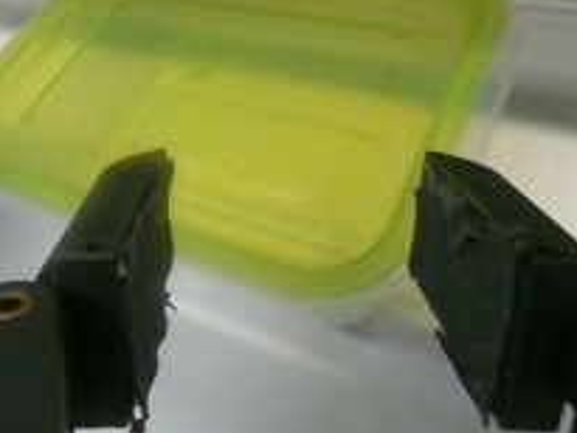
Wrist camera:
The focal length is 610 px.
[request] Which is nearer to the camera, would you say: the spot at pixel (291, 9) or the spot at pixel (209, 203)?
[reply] The spot at pixel (209, 203)
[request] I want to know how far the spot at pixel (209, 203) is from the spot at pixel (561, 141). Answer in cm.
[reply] 11.2cm
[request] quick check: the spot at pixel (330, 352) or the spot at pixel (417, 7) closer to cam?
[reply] The spot at pixel (330, 352)
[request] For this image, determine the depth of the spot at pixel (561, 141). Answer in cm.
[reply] 19.3cm
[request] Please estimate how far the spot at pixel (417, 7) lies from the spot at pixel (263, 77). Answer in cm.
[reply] 6.2cm
